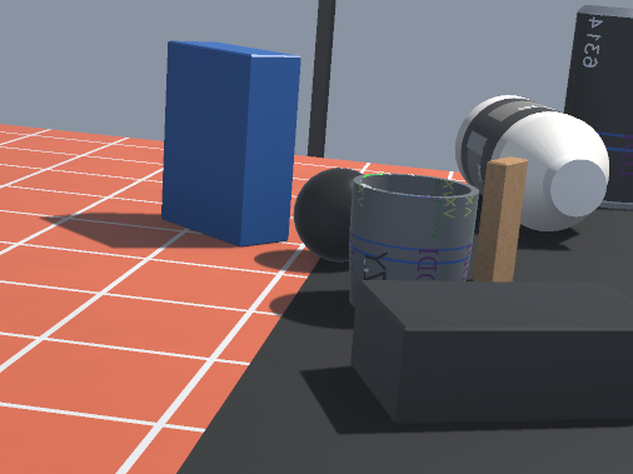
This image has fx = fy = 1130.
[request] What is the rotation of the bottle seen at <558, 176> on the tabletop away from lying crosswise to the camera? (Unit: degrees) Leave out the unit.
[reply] 83
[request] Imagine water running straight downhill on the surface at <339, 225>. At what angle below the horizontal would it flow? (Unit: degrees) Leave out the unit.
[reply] 88
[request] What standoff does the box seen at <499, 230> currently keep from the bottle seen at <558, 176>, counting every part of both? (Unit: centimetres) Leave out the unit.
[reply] 8
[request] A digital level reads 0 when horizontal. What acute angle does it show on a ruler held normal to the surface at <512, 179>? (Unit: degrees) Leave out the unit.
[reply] 0
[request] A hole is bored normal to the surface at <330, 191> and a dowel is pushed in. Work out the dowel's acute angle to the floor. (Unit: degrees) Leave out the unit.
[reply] 38
